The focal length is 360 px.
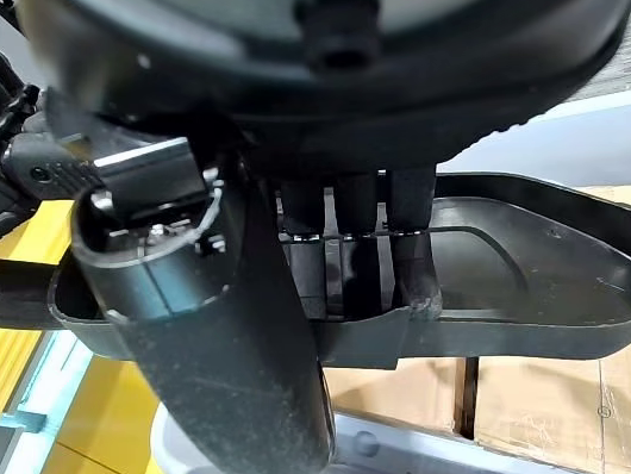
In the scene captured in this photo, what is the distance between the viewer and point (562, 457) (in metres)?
0.289

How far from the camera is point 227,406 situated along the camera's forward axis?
62mm

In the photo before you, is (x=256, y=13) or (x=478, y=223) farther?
(x=478, y=223)

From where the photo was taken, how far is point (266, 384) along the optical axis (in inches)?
2.46

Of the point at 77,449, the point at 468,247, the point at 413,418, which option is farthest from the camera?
the point at 77,449

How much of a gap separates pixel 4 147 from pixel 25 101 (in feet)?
0.087

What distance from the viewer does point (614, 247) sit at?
17.3 cm

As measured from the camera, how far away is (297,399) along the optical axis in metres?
0.068

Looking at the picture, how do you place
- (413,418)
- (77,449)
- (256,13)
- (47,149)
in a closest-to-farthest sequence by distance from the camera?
(256,13), (47,149), (413,418), (77,449)

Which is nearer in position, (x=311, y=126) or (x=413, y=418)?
(x=311, y=126)

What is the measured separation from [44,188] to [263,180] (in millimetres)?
106

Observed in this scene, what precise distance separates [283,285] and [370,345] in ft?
0.188

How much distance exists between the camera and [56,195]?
140 millimetres

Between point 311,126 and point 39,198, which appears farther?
point 39,198

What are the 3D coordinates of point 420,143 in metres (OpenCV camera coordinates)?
(0.019, -0.017, 0.068)

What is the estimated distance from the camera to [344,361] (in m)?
0.117

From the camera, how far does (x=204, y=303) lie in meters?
0.053

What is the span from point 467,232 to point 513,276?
1.38 inches

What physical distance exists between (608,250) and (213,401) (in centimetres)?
19.4

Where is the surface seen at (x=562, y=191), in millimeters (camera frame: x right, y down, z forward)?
(125, -23, 188)

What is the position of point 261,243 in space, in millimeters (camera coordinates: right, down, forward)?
(-9, 1, 61)

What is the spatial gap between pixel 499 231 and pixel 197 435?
0.575 feet

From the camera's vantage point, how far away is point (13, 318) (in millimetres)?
173
